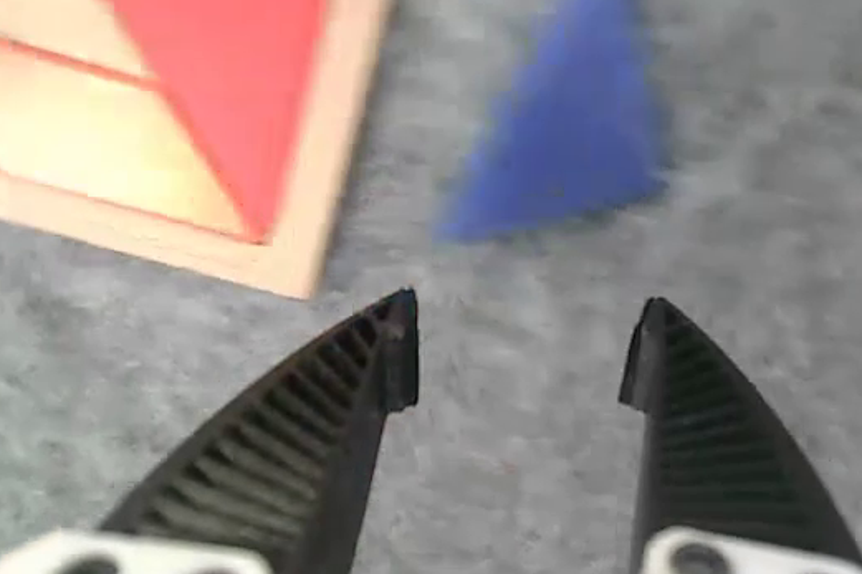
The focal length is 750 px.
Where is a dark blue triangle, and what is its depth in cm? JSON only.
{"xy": [566, 123], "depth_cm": 14.9}
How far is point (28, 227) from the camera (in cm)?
15.7
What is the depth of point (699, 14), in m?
0.145
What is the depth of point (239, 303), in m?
0.162
